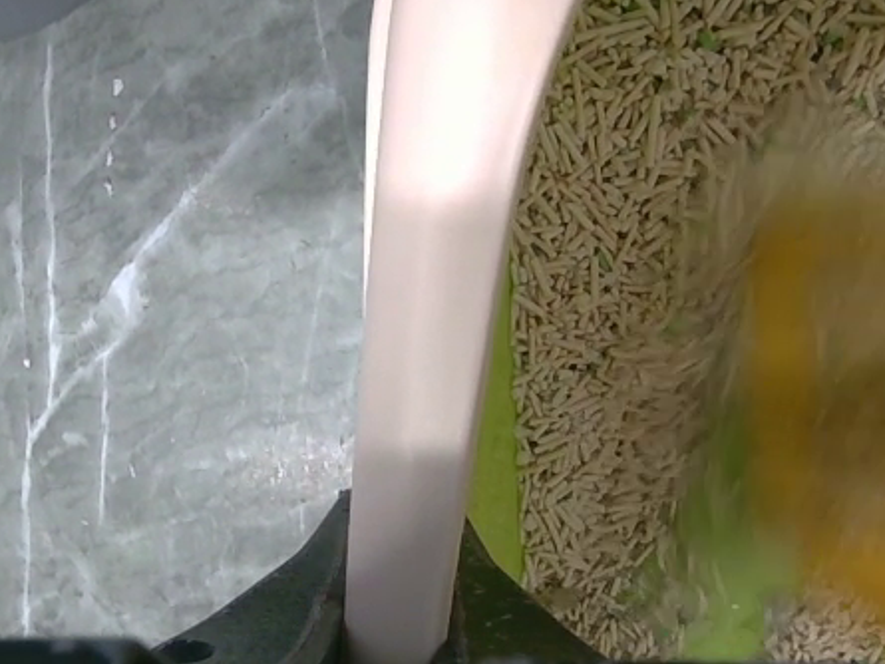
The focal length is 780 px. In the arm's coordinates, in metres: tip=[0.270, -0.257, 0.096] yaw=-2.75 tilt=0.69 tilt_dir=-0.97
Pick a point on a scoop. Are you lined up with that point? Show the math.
Scoop: pixel (474, 10)
Where the gripper would land if lowered vertically: (468, 427)
Gap right in the image: about 0.021 m
Gap up in the image: about 0.068 m
Image right, in the arm's axes = (cos(yaw), sin(yaw)) = (cos(-2.75), sin(-2.75)) = (-0.924, -0.382)
Image up, in the arm's axes = (-sin(yaw), cos(yaw)) = (0.382, -0.924)
Move = gap right * image right + gap up * image up = 0.021 * (-0.924, -0.382) + 0.068 * (0.382, -0.924) = (0.007, -0.071) m
Goal = tip + move = (0.270, -0.257) + (0.007, -0.071) = (0.277, -0.328) m
Length of the move = sqrt(0.007^2 + (-0.071)^2) = 0.071 m
Lined up (within 0.02 m)? 0.071 >= 0.02, so no
